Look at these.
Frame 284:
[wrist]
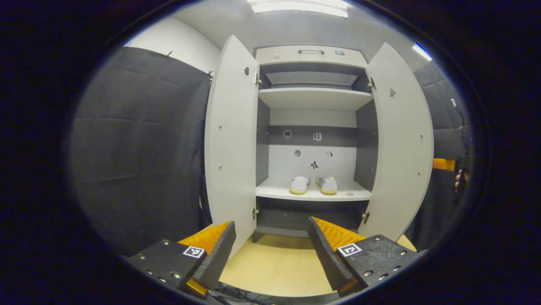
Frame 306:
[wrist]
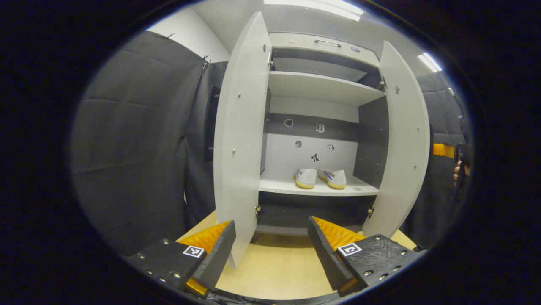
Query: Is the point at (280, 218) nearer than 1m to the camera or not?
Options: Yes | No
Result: Yes
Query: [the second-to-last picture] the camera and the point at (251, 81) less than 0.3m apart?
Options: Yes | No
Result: No
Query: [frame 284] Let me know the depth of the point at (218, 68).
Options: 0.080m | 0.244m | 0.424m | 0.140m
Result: 0.244m
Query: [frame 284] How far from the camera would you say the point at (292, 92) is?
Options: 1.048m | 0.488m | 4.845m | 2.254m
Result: 0.488m
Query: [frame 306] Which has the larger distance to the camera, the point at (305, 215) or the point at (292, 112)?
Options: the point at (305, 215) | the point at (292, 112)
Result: the point at (292, 112)
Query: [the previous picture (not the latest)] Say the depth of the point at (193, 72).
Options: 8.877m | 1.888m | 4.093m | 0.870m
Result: 0.870m
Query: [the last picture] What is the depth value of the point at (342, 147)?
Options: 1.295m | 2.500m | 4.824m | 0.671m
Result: 0.671m
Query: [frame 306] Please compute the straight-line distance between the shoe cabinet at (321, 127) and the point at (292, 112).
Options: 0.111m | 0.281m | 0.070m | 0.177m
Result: 0.177m
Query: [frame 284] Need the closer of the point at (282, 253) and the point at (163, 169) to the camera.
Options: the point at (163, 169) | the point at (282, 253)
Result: the point at (282, 253)
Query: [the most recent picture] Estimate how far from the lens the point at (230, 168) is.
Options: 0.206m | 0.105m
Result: 0.206m
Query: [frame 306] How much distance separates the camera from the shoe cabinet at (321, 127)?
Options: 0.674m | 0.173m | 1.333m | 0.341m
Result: 0.674m
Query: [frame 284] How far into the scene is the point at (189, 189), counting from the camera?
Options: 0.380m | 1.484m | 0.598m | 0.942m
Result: 0.942m
